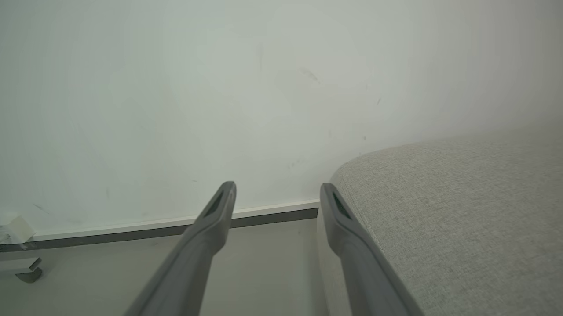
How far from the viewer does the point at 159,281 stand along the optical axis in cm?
6.1

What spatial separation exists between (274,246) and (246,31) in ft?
1.83

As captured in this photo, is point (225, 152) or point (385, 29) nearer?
point (385, 29)

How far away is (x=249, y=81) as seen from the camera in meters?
0.49

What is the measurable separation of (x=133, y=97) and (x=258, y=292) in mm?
569

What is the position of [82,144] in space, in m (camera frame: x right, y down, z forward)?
(-0.541, -0.087, 0.562)

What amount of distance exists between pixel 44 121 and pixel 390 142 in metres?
0.92

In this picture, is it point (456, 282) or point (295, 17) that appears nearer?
point (456, 282)

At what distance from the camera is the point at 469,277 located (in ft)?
0.48

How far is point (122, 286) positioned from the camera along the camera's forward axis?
1.951 ft

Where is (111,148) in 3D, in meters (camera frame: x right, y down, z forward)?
(-0.463, -0.077, 0.570)

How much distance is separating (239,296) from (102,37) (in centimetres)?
67.1

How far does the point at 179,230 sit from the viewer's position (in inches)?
28.58

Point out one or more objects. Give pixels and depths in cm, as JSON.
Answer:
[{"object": "pale wall", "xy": [220, 88], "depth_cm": 49.8}]

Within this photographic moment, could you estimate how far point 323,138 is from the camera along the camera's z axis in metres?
0.57

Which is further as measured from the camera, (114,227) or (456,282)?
(114,227)

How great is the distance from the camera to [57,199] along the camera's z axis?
656mm

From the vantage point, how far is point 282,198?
0.67m
